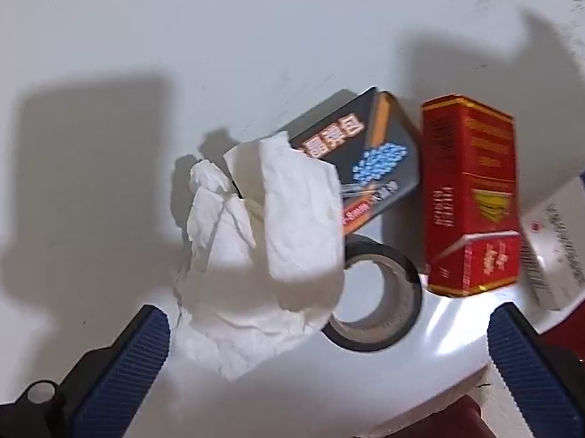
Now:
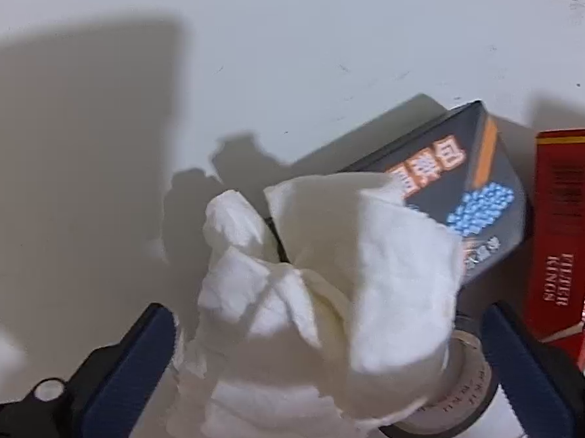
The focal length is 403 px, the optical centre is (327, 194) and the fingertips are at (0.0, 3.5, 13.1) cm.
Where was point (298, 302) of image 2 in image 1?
[239, 214]
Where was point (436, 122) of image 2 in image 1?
[344, 105]
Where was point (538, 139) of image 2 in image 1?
[423, 107]
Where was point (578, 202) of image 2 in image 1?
[451, 148]
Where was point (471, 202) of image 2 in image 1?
[370, 157]
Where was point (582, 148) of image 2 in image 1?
[450, 108]
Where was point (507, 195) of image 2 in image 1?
[400, 151]
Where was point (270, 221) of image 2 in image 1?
[229, 174]
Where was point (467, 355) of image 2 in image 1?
[397, 280]
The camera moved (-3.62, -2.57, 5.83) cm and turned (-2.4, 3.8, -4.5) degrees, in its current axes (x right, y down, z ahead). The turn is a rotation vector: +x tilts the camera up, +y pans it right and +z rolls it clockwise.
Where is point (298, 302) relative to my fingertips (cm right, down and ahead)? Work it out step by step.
Match in image 1: (239, 214)
Lens distortion: small
Without the rotation = (239, 214) rotated by (2.4, -3.8, 4.5) degrees = (210, 189)
Parallax in y = 189 - 302 = -113 px
Pixels from centre = 189 - 194 = -5 px
Depth = (focal length * move down - pixels from centre * move ahead) / parallax = (403 * (-2.57) - (-5) * 5.83) / (-113) = (-1035.71 - (-29.15)) / (-113) = -1006.56 / (-113) = 8.9 cm
Right of the camera = (x - centre x) * depth / focal length = (298 - 327) * 8.9 / 403 = -0.6 cm
Down from the camera = (y - centre y) * depth / focal length = (302 - 194) * 8.9 / 403 = 2.4 cm
From the fingertips = (right, down, depth) - fingertips = (-0.6, 2.4, 8.9) - (0.0, 3.5, 13.1) = (-0.6, -1.1, -4.2) cm
Would the fingertips close on that exact spot? no
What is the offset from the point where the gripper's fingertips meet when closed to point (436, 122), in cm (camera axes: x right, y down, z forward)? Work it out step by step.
Match in image 1: (344, 105)
Lens distortion: small
Without the rotation = (344, 105) rotated by (2.4, -3.8, 4.5) degrees = (325, 88)
Parallax in x = 325 - 436 = -111 px
Pixels from centre = 325 - 327 = -2 px
Depth = (focal length * move right - pixels from centre * move ahead) / parallax = (403 * (-3.62) - (-2) * 5.83) / (-111) = (-1458.86 - (-11.66)) / (-111) = -1447.2 / (-111) = 13.0 cm
Right of the camera: about 3.7 cm
Down from the camera: about -2.4 cm
From the fingertips = (right, down, depth) - fingertips = (3.7, -2.4, 13.0) - (0.0, 3.5, 13.1) = (3.7, -5.9, -0.1) cm
Would the fingertips close on that exact spot? no
